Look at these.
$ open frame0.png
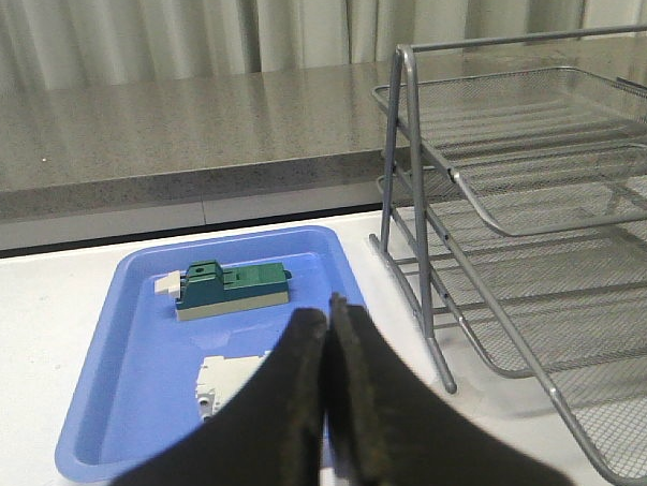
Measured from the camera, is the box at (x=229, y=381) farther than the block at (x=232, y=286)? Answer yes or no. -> No
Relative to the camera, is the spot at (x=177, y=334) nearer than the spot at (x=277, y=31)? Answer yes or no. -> Yes
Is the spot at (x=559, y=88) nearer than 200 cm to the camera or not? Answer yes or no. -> Yes
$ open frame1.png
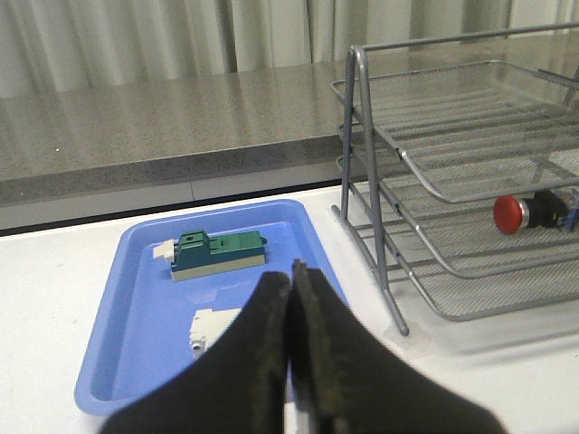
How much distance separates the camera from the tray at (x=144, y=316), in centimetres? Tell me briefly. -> 51.1 cm from the camera.
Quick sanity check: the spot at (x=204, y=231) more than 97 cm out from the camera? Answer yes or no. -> No
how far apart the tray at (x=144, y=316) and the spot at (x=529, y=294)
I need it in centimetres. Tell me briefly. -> Around 41.3 cm, point to point.
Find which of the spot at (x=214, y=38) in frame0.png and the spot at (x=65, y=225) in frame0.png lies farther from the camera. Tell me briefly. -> That would be the spot at (x=214, y=38) in frame0.png.
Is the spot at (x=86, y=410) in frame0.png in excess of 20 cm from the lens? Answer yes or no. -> Yes
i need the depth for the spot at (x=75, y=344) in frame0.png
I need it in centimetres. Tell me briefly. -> 55.2 cm, roughly.
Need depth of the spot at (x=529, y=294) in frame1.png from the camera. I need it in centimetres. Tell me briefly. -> Estimated at 44.7 cm.
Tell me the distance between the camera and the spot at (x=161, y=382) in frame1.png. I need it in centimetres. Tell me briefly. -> That's 42.4 cm.
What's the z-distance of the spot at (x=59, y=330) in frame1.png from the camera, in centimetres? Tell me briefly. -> Looks like 51.1 cm.
